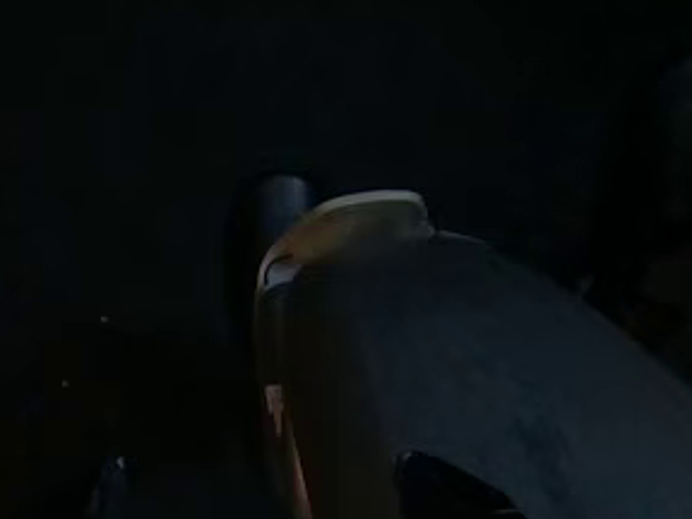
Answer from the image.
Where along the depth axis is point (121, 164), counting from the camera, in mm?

Roughly 622 mm.

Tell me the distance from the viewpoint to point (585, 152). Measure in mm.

Roughly 666 mm.

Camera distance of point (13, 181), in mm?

Roughly 610 mm.

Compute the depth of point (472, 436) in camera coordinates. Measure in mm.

Roughly 153 mm.

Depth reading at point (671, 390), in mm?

Roughly 169 mm.

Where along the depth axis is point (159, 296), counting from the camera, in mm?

Roughly 630 mm.

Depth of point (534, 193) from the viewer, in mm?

Roughly 662 mm.

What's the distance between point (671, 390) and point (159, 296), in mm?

Roughly 493 mm.

